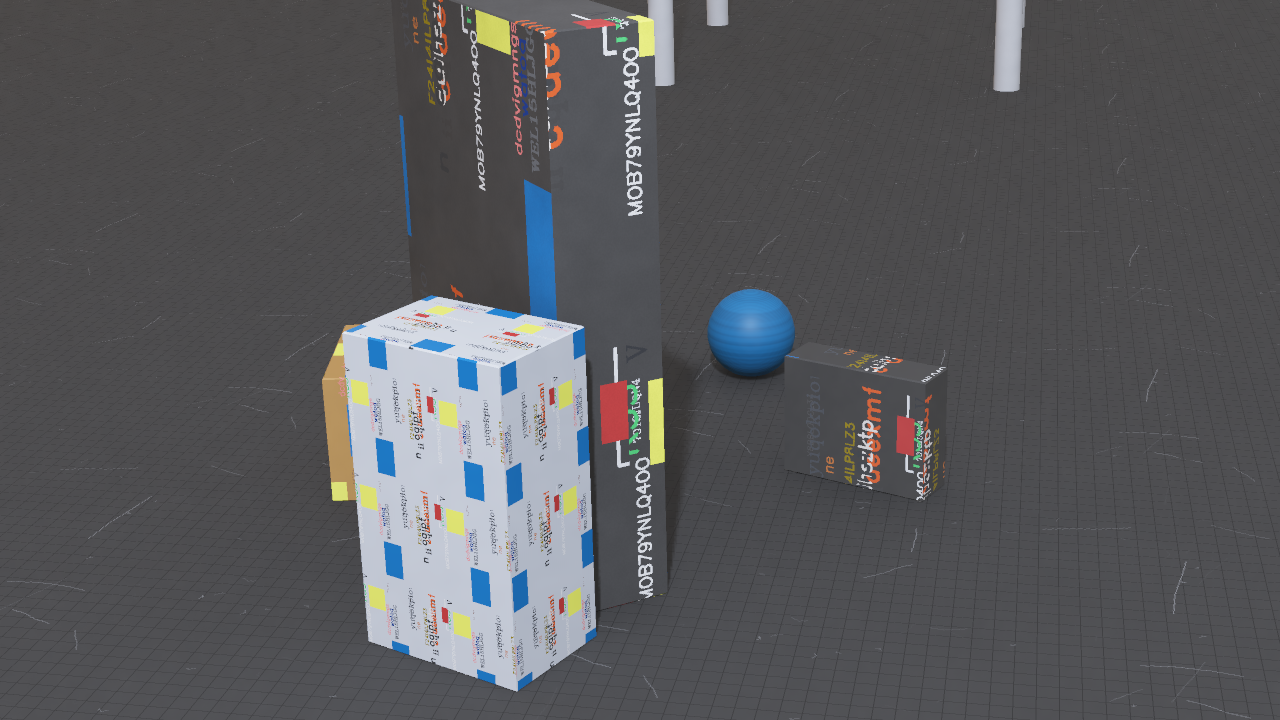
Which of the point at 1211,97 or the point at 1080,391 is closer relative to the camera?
the point at 1080,391

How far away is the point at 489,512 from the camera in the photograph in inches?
32.45

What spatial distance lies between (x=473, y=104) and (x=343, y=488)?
258 mm

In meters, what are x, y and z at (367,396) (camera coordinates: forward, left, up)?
(0.847, 0.123, -0.016)

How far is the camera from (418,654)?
0.879 meters

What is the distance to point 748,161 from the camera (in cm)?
176.2

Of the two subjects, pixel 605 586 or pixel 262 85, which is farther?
pixel 262 85

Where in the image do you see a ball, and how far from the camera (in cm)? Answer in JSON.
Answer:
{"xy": [751, 332], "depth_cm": 118.9}

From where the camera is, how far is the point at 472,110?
2.977 feet

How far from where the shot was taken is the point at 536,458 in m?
0.830

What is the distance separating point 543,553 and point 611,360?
9.8 cm

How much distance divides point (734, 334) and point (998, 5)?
3.082 feet

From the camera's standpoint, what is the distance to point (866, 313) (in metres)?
1.337

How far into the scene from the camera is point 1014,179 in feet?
5.493

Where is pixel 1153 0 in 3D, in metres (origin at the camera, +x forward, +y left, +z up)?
(2.540, -0.695, 0.486)

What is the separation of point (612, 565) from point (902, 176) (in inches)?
33.86

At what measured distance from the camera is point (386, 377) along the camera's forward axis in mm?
836

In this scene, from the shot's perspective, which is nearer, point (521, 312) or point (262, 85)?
point (521, 312)
